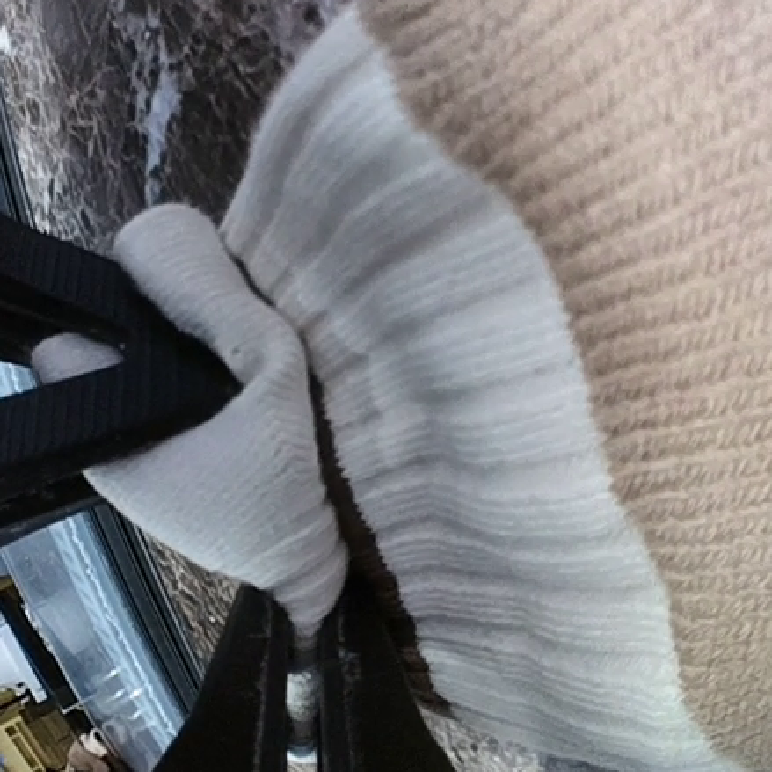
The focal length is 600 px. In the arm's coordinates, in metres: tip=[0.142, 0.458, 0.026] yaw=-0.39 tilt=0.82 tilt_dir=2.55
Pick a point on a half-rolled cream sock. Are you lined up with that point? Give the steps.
Half-rolled cream sock: at (229, 495)
Where the gripper would land if it went straight down: (341, 573)
Gap right in the image: about -0.003 m
Gap up in the image: about 0.021 m
Image right, in the arm's axes = (cos(yaw), sin(yaw)) = (cos(-0.39), sin(-0.39)) = (0.925, -0.380)
Image up, in the arm's axes = (-sin(yaw), cos(yaw)) = (0.380, 0.925)
Move = gap right * image right + gap up * image up = -0.003 * (0.925, -0.380) + 0.021 * (0.380, 0.925) = (0.005, 0.021) m
New position = tip + move = (0.142, 0.458) + (0.005, 0.021) = (0.147, 0.479) m
Distance to move = sqrt(0.005^2 + 0.021^2) = 0.022 m
Lined up (within 0.02 m)? 0.022 >= 0.02, so no
